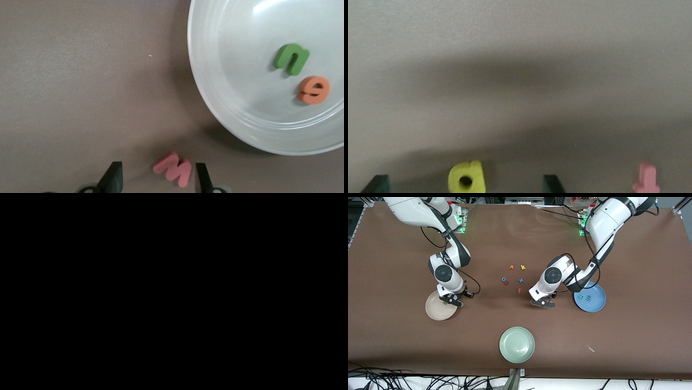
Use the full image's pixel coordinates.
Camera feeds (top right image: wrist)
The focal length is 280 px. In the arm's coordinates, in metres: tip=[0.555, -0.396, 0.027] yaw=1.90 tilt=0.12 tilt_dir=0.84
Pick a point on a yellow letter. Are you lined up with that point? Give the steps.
Yellow letter: pixel (465, 179)
Where the gripper would land: (466, 155)
Offset right in the image ≈ -0.002 m
Offset up in the image ≈ -0.017 m
Image right, in the arm's axes = (cos(yaw), sin(yaw)) = (cos(1.90), sin(1.90)) = (-0.323, 0.946)
Image up, in the arm's axes = (-sin(yaw), cos(yaw)) = (-0.946, -0.323)
Move = offset right * image right + offset up * image up = -0.002 * (-0.323, 0.946) + (-0.017) * (-0.946, -0.323) = (0.017, 0.004) m
Goal = tip + move = (0.555, -0.396) + (0.017, 0.004) = (0.572, -0.392) m
Distance to move = sqrt(0.017^2 + 0.004^2) = 0.017 m
Lined up (within 0.02 m)? 0.017 < 0.02, so yes
